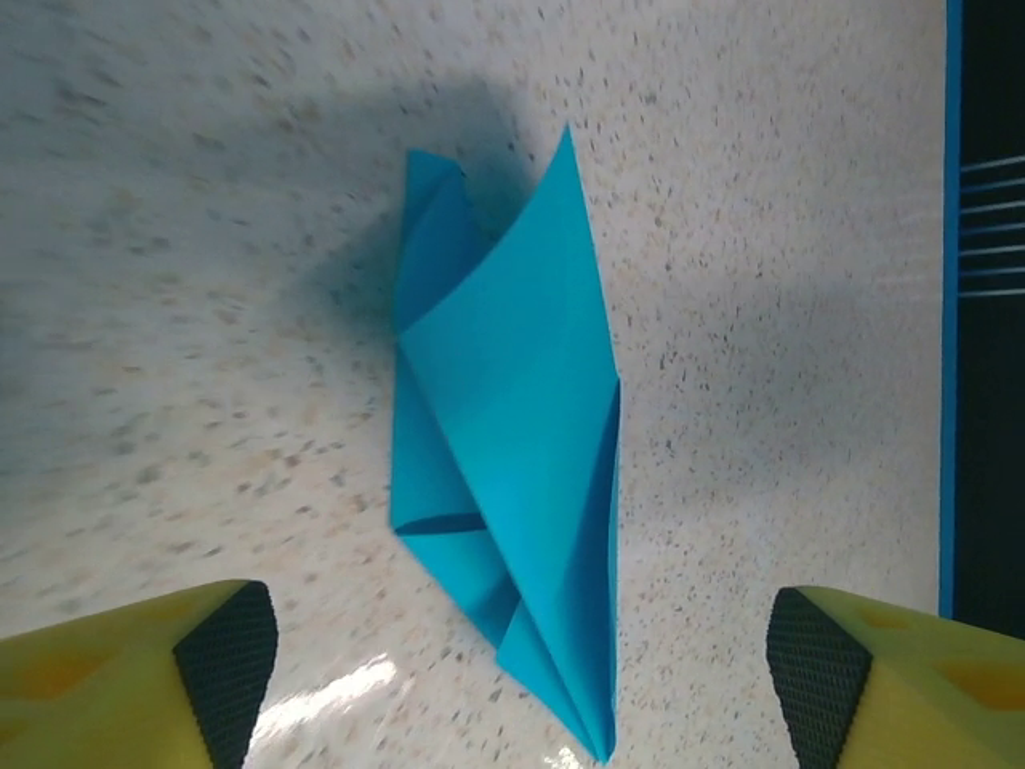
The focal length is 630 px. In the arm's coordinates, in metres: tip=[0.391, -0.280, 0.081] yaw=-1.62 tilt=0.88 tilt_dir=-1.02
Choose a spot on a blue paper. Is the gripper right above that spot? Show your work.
Blue paper: pixel (506, 383)
Going straight down, the gripper lands at: (307, 527)
Error right in the picture ≈ 0.036 m
Error up in the picture ≈ 0.033 m
Picture right, in the arm's axes = (cos(yaw), sin(yaw)) = (cos(-1.62), sin(-1.62)) = (-0.049, -0.999)
Picture up, in the arm's axes = (-sin(yaw), cos(yaw)) = (0.999, -0.049)
Move = error right × picture right + error up × picture up = 0.036 × (-0.049, -0.999) + 0.033 × (0.999, -0.049) = (0.031, -0.038) m
Goal = tip + move = (0.391, -0.280) + (0.031, -0.038) = (0.422, -0.318) m
Distance to move = √(0.031² + (-0.038)²) = 0.049 m
Lined up (within 0.02 m)? 0.049 ≥ 0.02, so no
